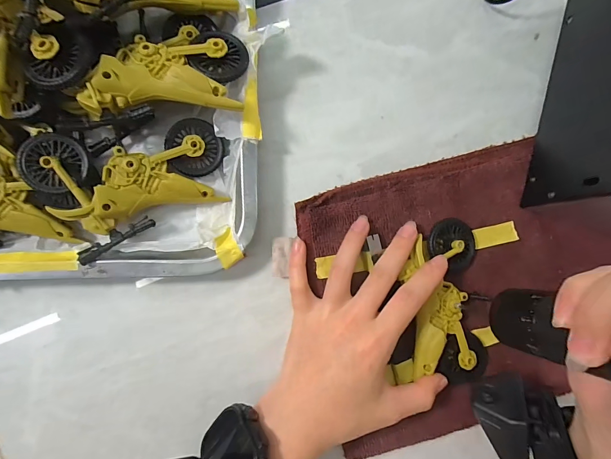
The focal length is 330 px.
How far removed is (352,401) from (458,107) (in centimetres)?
23.7

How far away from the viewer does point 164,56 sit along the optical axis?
0.20 metres

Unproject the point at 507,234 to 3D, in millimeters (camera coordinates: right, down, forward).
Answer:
(158, 4, 259)

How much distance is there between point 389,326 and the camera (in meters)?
0.21

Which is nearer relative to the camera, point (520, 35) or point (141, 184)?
point (141, 184)

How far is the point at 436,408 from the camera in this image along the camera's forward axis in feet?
0.81

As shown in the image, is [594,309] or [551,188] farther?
[551,188]

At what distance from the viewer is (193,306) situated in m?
0.24

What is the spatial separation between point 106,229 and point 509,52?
33.9cm

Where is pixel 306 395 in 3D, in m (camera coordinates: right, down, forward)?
(0.000, 0.104, 0.207)

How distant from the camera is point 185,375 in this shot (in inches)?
9.70

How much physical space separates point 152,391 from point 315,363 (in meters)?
0.13

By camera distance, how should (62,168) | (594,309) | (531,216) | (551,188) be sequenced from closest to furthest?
(594,309) → (62,168) → (551,188) → (531,216)

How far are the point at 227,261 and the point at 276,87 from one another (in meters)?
0.14

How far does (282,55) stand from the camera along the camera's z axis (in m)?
0.26

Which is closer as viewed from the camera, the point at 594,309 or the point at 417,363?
the point at 594,309

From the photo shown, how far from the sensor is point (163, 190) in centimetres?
22.5

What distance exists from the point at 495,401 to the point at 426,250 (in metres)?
0.10

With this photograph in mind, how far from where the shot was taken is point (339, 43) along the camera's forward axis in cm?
26.2

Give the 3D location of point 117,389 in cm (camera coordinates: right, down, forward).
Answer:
(-13.5, 11.5, 23.9)

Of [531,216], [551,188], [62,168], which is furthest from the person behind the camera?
[531,216]

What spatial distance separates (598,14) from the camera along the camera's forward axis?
0.806 feet

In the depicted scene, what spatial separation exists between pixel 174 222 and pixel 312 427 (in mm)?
163
